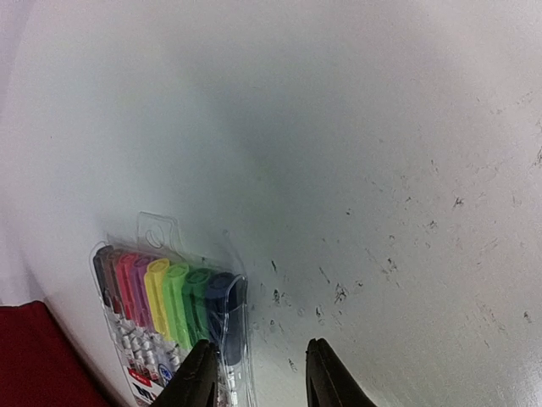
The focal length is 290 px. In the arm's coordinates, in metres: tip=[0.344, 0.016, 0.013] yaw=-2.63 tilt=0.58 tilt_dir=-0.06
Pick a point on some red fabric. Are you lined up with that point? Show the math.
Red fabric: pixel (42, 372)
Spot straight below the gripper: (292, 326)
Gap right in the image ≈ -0.249 m
Gap up in the image ≈ -0.139 m
Image right, in the arm's axes = (cos(yaw), sin(yaw)) = (cos(-2.63), sin(-2.63)) = (-0.872, -0.490)
Image up, in the arm's axes = (-sin(yaw), cos(yaw)) = (0.490, -0.872)
Move = gap right × image right + gap up × image up = -0.249 × (-0.872, -0.490) + (-0.139) × (0.490, -0.872) = (0.149, 0.243) m
New position = tip + move = (0.344, 0.016) + (0.149, 0.243) = (0.493, 0.259) m
Length of the move = √(0.149² + 0.243²) = 0.285 m
Lined up (within 0.02 m)? 0.285 ≥ 0.02, so no
